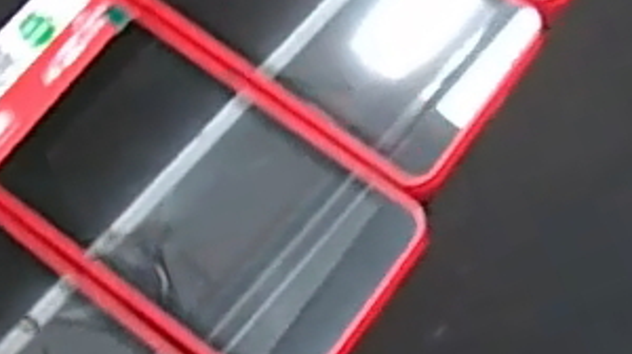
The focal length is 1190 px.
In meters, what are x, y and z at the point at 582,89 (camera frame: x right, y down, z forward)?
(0.071, -0.023, 0.319)

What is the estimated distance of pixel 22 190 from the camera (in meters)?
0.290

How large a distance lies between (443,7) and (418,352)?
90 millimetres

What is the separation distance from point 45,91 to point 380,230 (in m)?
0.092

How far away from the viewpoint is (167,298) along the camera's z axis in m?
0.282

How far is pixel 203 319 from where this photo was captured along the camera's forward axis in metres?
0.282

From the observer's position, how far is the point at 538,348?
0.300 metres

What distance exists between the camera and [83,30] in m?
0.304

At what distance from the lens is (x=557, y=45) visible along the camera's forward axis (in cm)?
32.1

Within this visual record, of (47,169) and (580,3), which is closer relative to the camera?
(47,169)

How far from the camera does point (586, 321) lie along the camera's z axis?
303 millimetres

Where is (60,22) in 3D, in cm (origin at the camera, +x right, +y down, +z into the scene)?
(-6.7, -4.0, 30.5)

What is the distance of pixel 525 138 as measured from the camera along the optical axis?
0.314 m

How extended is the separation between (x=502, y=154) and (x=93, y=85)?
4.24 inches

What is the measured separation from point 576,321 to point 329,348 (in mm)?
65

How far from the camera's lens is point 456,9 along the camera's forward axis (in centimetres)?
31.4

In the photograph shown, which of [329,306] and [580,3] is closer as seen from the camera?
[329,306]

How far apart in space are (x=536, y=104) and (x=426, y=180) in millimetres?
42

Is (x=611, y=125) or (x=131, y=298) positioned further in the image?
(x=611, y=125)

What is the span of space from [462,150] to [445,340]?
0.156ft

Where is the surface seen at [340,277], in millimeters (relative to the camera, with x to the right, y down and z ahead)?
(6, 24, 289)
